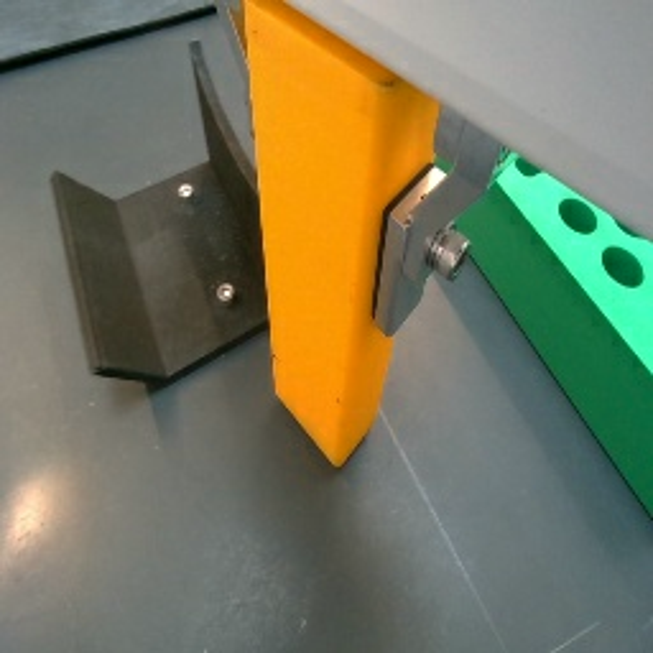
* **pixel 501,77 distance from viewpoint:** 0.063 meters.
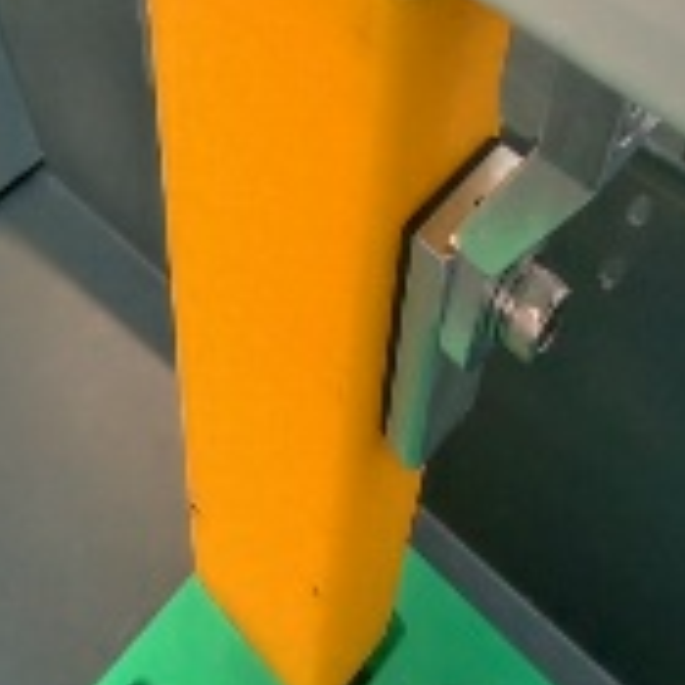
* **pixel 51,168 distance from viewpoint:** 0.460 meters.
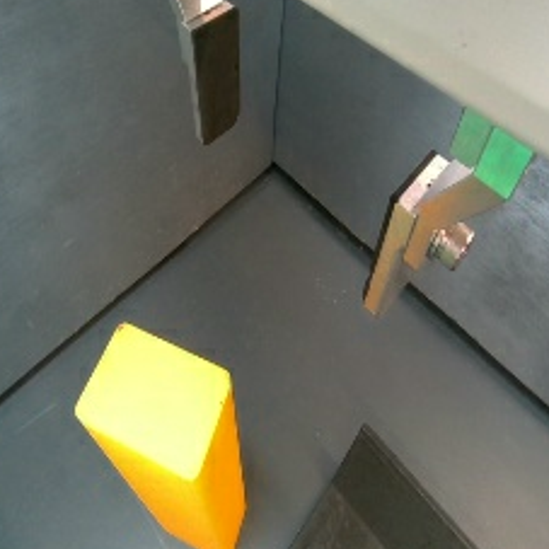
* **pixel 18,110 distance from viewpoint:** 0.278 meters.
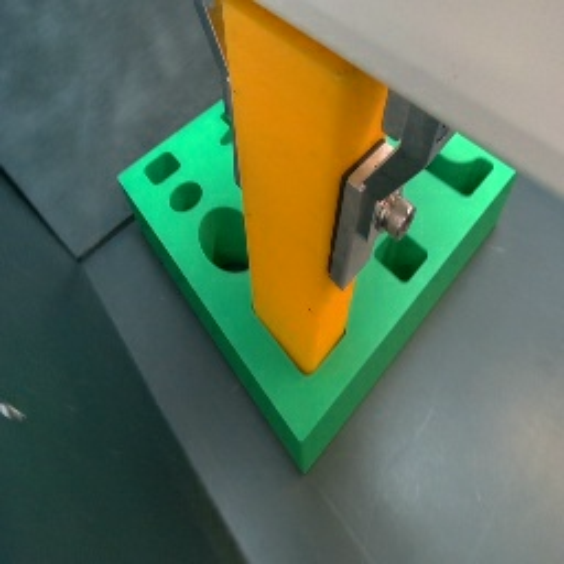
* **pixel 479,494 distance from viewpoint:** 0.199 meters.
